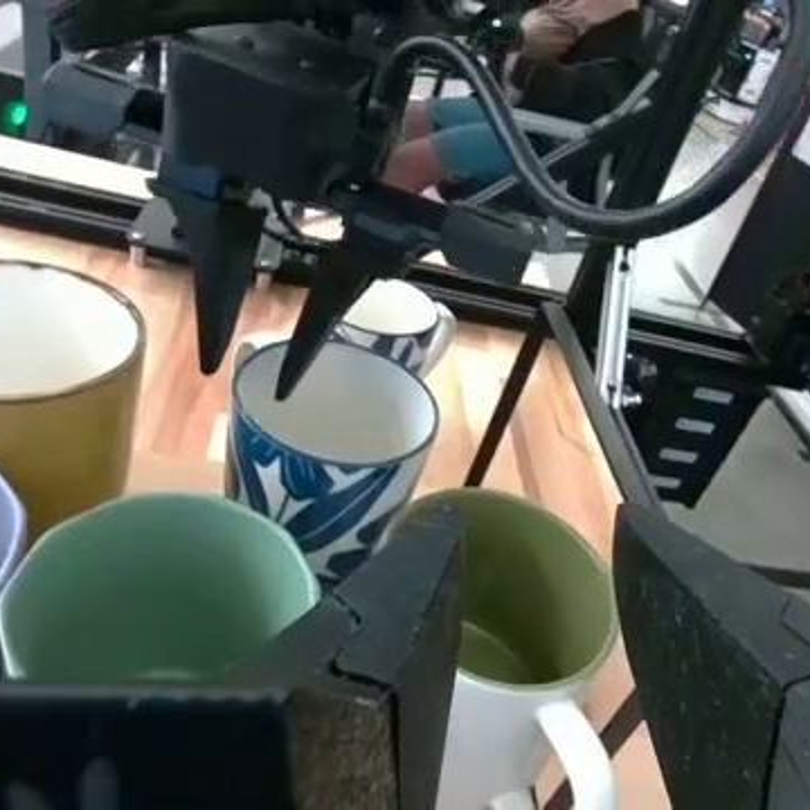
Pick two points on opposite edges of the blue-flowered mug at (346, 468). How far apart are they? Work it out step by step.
Actual span ~ 7.5 cm
Endpoints: (231, 422), (411, 494)
Span in the image = sqrt((411 - 231)**2 + (494 - 422)**2) = 194 px
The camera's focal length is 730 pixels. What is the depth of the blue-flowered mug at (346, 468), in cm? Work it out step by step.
Depth = focal length * actual span / span in the image = 730 * 7.5 / 194 = 28.2 cm
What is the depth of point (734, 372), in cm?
79.3
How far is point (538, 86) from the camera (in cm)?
193.0
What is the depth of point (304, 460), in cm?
27.1
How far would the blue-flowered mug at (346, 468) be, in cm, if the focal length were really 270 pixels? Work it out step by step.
Depth = focal length * actual span / span in the image = 270 * 7.5 / 194 = 10.4 cm
